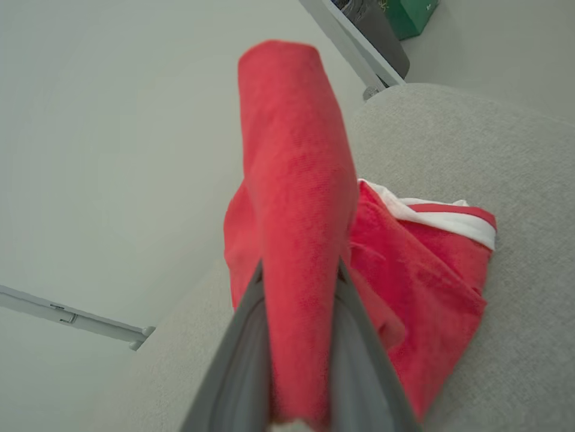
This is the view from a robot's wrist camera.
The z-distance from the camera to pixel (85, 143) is 561 mm.
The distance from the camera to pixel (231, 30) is 508 mm.
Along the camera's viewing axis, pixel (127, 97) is 534 mm out.
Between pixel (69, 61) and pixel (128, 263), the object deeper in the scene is pixel (128, 263).
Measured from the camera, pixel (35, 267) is 693 mm away.
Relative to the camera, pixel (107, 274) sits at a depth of 765 mm.
